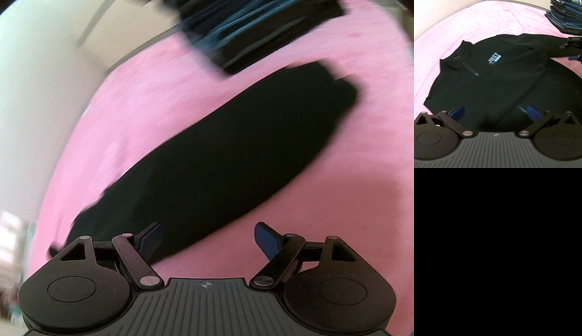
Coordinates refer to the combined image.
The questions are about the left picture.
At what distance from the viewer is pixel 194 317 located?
0.04 meters

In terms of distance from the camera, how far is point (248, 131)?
0.20 metres

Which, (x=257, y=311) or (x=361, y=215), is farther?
(x=361, y=215)

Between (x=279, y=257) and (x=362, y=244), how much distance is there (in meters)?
0.09

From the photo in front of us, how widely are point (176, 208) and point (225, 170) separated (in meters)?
0.07

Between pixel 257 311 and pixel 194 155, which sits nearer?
pixel 257 311

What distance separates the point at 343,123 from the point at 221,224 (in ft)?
0.50

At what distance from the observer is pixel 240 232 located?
161 mm

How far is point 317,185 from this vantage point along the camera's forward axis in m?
0.14

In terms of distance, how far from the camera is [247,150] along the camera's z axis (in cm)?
19.0

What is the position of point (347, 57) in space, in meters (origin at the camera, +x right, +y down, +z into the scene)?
(0.178, -0.149, 0.150)

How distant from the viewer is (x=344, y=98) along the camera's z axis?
5.58 inches

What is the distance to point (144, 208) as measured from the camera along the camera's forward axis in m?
0.25

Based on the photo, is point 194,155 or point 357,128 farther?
point 194,155

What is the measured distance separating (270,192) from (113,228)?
0.786ft

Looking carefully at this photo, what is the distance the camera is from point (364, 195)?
0.359 feet

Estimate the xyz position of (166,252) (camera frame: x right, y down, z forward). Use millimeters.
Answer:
(-41, 82, 197)
